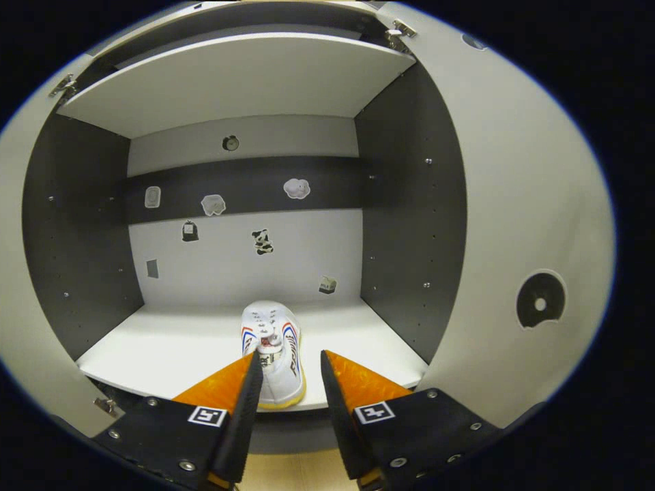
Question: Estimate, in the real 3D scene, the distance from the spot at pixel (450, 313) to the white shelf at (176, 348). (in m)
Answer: approx 0.376m

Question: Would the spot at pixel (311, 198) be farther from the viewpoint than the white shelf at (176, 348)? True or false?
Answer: True.

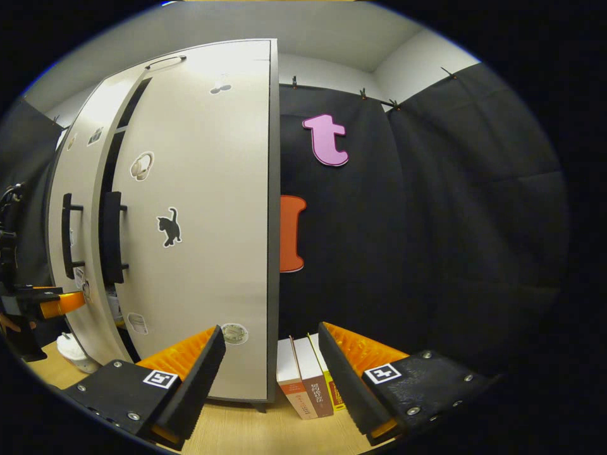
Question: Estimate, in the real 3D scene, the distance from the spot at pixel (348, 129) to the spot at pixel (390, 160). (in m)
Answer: approx 0.239m

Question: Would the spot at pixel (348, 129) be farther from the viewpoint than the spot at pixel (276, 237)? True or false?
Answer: True.

